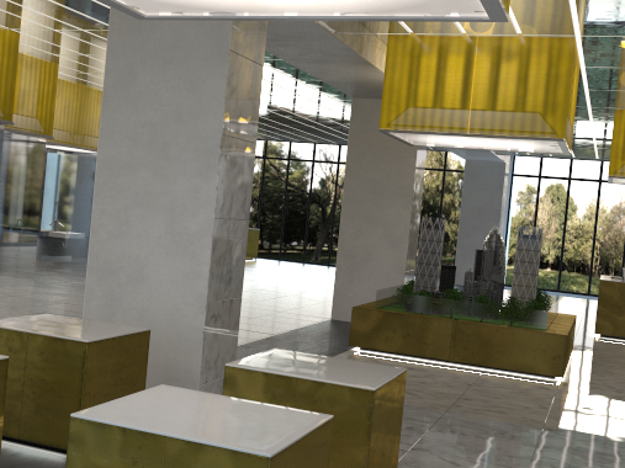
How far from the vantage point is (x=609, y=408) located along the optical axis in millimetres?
17541

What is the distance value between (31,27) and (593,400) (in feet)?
41.6

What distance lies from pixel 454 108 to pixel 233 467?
47.3 ft

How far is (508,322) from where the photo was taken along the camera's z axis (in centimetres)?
2029

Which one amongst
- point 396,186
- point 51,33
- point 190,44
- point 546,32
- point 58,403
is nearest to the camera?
point 58,403

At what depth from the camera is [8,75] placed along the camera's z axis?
869 inches

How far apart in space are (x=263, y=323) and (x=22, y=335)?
14.0 meters

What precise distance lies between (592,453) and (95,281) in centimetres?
620

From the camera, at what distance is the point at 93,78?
30460 millimetres

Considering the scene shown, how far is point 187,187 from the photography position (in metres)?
12.7

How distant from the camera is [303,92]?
101ft

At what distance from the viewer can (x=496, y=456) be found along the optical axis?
12729 mm

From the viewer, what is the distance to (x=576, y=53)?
20.5 meters

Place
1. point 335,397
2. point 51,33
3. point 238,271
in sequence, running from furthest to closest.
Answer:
point 51,33
point 238,271
point 335,397

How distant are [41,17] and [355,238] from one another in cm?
972

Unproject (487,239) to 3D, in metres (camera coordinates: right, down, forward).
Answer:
(3.59, 0.11, 24.20)

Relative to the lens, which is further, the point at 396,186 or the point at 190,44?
the point at 396,186

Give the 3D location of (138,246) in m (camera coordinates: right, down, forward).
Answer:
(-2.10, 0.16, 12.81)

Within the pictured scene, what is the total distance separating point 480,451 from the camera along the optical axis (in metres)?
12.9

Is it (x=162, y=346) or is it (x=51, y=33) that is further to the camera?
(x=51, y=33)

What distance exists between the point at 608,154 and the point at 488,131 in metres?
27.6

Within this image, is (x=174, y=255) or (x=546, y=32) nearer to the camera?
(x=174, y=255)

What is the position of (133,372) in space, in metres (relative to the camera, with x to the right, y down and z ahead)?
(-1.82, 1.43, 10.77)
